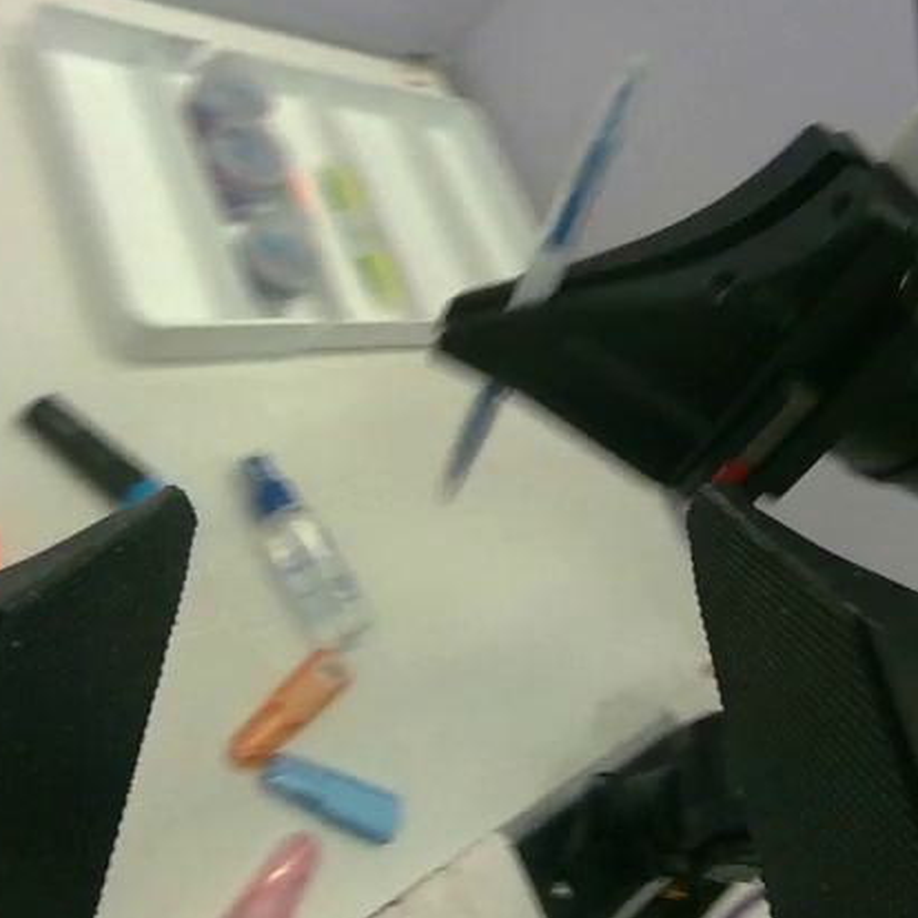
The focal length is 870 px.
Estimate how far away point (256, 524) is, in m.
0.538
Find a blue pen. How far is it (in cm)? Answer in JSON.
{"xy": [544, 271], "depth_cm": 24.5}
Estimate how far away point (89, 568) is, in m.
0.114
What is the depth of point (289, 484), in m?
0.568
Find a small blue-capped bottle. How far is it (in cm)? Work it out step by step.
Pixel: (313, 575)
Endpoints: (243, 459), (354, 644)
Size in the image = sqrt((354 - 243)^2 + (644 - 459)^2) = 216 px
Real size: about 13.4 cm
Depth = focal length * real size / size in the image = 870 * 13.4 / 216 = 54.0 cm
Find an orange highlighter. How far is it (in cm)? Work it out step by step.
Pixel: (313, 686)
Endpoints: (237, 761), (342, 656)
Size in the image = sqrt((342 - 237)^2 + (761 - 656)^2) = 148 px
Real size: about 8.5 cm
Depth = focal length * real size / size in the image = 870 * 8.5 / 148 = 50.0 cm
